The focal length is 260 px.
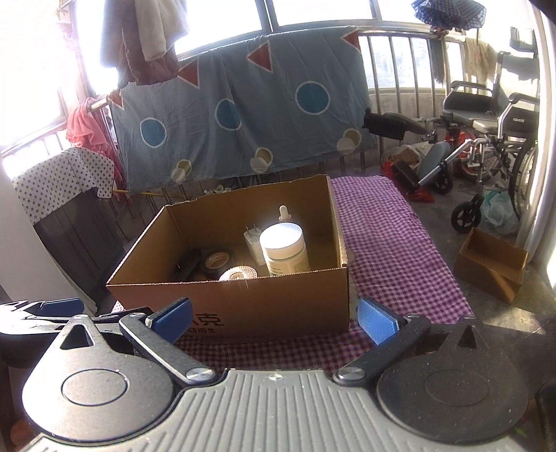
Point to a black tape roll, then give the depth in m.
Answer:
(217, 259), 0.441 m

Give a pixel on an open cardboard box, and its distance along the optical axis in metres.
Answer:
[278,302], 0.259 metres

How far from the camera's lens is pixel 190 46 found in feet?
4.35

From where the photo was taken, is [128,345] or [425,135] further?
[425,135]

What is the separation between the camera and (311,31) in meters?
1.12

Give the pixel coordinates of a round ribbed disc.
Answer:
(238, 273)

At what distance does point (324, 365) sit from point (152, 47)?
3.956ft

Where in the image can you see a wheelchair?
(486,132)

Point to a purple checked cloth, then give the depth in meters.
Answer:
(389, 243), 0.394 meters

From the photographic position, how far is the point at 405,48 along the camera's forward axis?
114.5 cm

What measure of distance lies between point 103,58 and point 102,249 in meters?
0.94

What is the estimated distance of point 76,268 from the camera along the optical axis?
958 millimetres

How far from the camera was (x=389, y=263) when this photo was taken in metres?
0.36

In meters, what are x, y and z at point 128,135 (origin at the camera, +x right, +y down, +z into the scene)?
(-1.010, -0.697, 1.465)

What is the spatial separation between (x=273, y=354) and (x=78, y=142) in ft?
6.33

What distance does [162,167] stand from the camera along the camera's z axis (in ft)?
5.27

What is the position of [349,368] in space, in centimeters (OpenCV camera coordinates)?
(1.9, 3.4, 5.9)

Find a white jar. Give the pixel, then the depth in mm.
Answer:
[283,247], 278 mm

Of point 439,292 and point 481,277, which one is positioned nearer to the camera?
point 439,292

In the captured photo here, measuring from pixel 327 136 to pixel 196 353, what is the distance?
147.8 centimetres

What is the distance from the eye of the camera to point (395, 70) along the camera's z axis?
124.1 centimetres

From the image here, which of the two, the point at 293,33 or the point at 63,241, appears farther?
the point at 293,33

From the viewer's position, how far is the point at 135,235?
1.62 m
